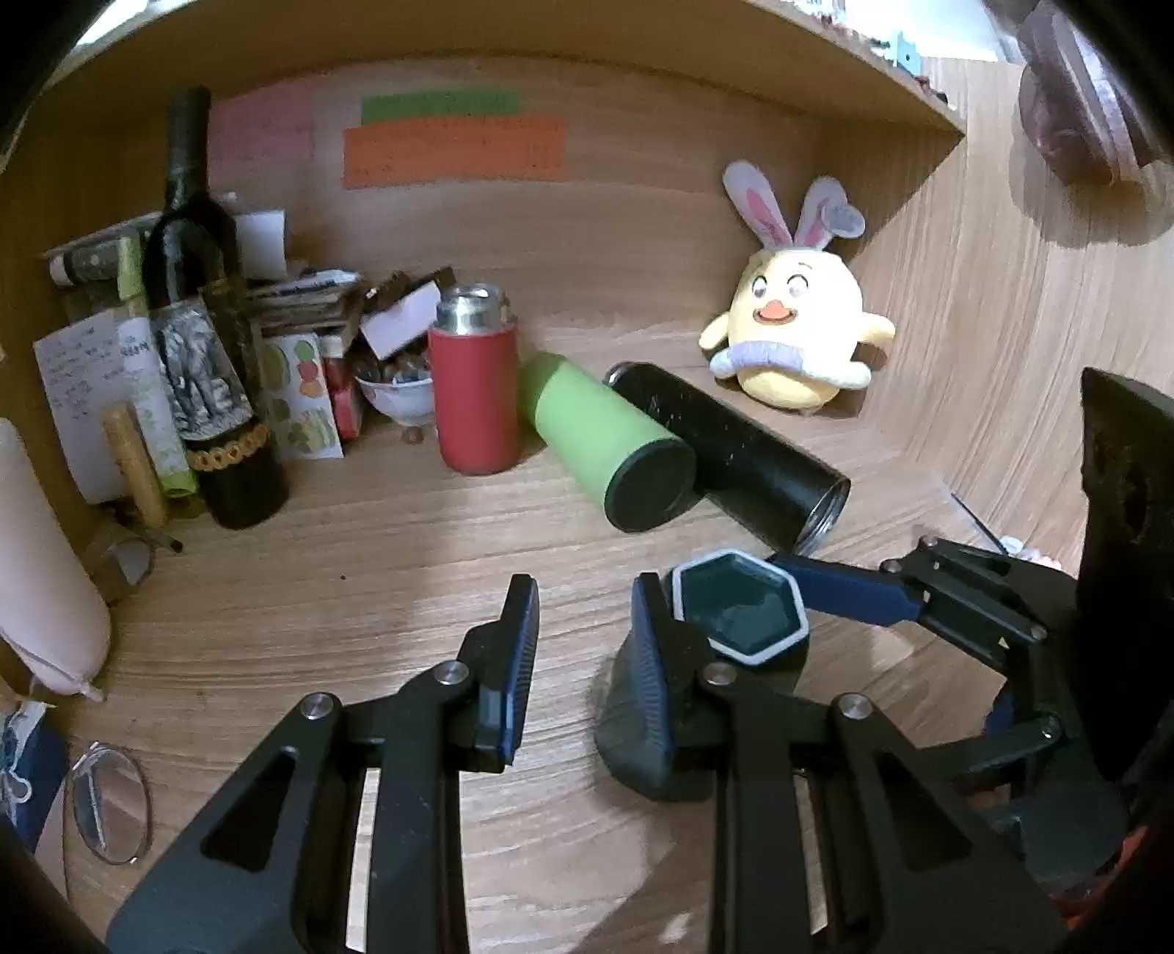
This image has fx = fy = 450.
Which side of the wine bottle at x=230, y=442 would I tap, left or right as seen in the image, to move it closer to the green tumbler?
Left.
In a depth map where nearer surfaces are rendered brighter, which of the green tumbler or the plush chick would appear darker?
The plush chick.
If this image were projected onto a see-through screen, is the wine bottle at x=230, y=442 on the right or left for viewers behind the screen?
Right.
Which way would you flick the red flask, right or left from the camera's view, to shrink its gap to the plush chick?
Right.
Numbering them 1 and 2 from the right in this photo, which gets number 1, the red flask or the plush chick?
The plush chick.
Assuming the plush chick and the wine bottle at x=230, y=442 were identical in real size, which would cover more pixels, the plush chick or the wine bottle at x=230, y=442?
The wine bottle.
